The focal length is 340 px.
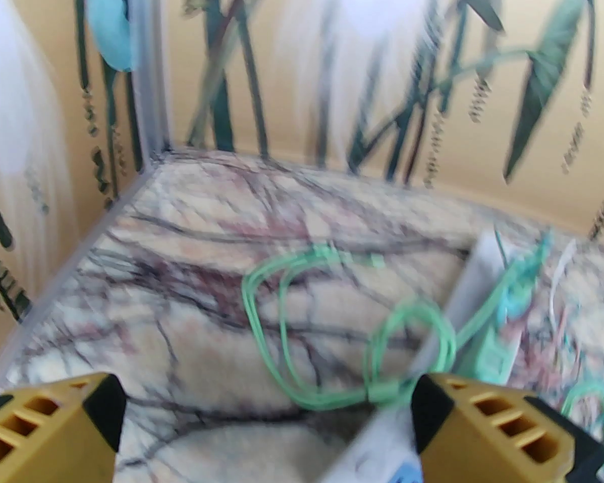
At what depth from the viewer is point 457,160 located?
0.418 meters

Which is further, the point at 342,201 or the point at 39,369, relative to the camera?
the point at 342,201

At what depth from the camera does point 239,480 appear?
16.3cm

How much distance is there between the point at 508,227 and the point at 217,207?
1.233ft

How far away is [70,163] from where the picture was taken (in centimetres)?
30.3

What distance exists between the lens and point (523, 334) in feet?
0.866

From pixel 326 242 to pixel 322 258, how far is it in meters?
0.022

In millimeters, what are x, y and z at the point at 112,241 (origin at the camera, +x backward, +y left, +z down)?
(-293, 184, 1)

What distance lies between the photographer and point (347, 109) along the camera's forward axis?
40.4cm

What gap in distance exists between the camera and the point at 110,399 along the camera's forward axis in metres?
0.080

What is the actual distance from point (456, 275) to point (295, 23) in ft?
1.099

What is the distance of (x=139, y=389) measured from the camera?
196mm

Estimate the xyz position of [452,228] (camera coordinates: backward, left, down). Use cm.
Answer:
(-37.0, -18.0, -1.4)

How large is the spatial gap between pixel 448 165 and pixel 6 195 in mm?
524

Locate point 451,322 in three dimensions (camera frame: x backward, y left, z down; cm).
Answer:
(-23.8, -11.8, 6.3)

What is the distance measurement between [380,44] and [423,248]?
24.1cm

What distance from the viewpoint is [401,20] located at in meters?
0.313

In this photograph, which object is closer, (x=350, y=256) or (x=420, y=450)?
(x=420, y=450)

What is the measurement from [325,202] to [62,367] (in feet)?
1.010

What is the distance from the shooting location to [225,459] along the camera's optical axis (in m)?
0.173

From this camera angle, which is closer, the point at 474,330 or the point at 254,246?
the point at 474,330

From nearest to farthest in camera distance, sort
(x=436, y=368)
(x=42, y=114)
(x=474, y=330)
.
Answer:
1. (x=436, y=368)
2. (x=474, y=330)
3. (x=42, y=114)

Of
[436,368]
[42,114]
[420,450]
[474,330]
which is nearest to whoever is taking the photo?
[420,450]
